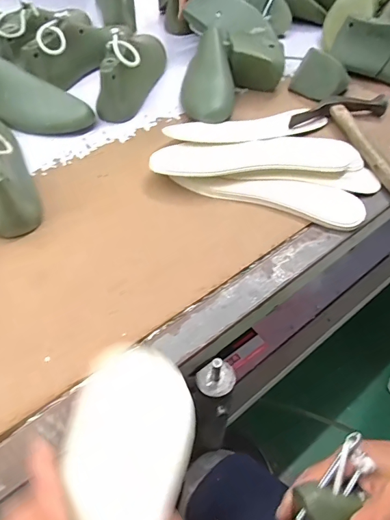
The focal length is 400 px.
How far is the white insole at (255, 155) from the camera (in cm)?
52.6
